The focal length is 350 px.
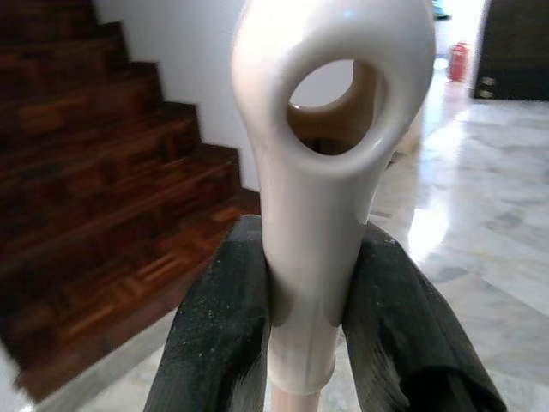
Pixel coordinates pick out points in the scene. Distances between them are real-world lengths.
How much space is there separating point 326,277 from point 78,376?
1080 mm

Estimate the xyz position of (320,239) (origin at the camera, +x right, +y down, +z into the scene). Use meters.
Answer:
(0.008, 0.006, 0.066)

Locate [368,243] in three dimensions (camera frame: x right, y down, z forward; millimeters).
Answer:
(22, 9, 84)

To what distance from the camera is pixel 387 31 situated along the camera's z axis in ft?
0.231

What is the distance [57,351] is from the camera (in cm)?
88.1

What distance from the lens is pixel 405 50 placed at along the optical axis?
7.4 cm

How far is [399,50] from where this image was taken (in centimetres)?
7.4

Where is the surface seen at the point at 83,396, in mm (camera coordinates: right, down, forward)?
(-516, 507, 928)

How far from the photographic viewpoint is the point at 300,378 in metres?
0.105

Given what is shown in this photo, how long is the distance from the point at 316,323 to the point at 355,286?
0.046ft

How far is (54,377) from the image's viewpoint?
2.857 ft

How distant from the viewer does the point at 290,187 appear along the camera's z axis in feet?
0.202

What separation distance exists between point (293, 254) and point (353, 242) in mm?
12

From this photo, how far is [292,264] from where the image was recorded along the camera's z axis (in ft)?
0.230

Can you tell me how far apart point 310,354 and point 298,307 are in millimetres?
28

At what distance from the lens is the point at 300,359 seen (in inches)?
3.82
